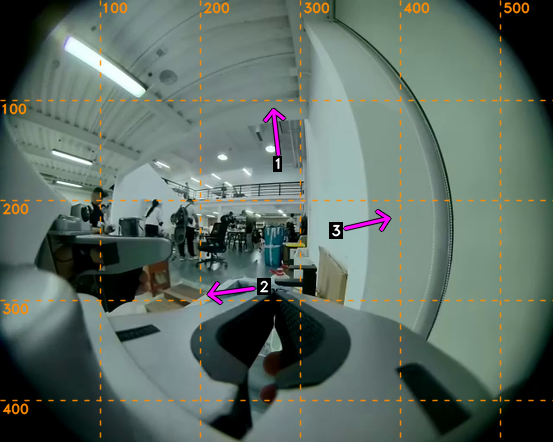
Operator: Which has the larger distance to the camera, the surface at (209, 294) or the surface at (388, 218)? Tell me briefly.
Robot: the surface at (209, 294)
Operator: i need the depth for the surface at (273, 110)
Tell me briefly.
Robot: Around 151.8 centimeters.
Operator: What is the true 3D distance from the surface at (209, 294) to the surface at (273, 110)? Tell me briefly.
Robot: ~217.8 centimeters
